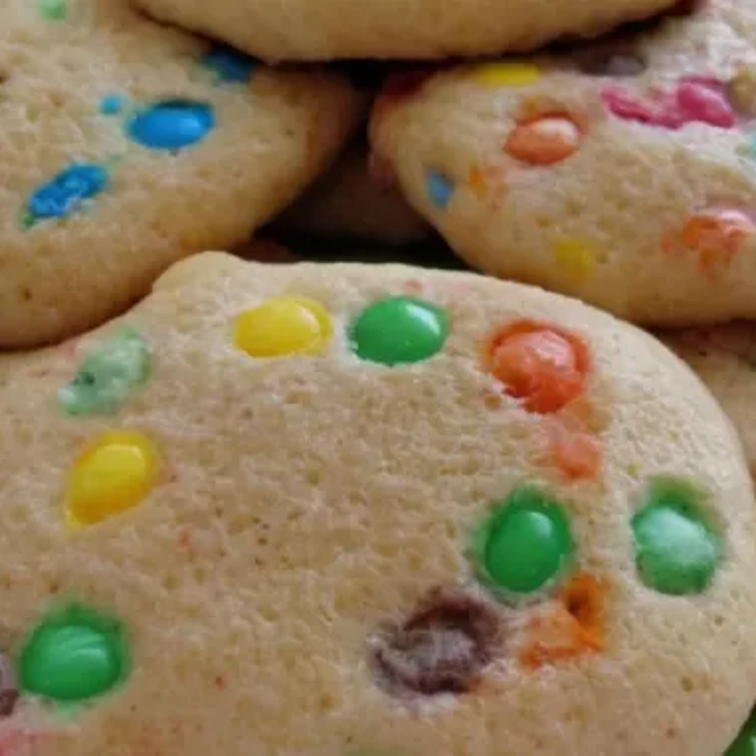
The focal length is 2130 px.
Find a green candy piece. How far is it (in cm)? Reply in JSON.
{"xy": [675, 541], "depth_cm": 19.5}
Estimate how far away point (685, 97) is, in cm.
22.2
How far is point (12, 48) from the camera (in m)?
0.227
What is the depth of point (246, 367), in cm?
20.1
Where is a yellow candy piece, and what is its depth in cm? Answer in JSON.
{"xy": [111, 477], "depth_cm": 19.5}
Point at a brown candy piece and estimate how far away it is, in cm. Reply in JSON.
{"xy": [440, 646], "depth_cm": 18.7}
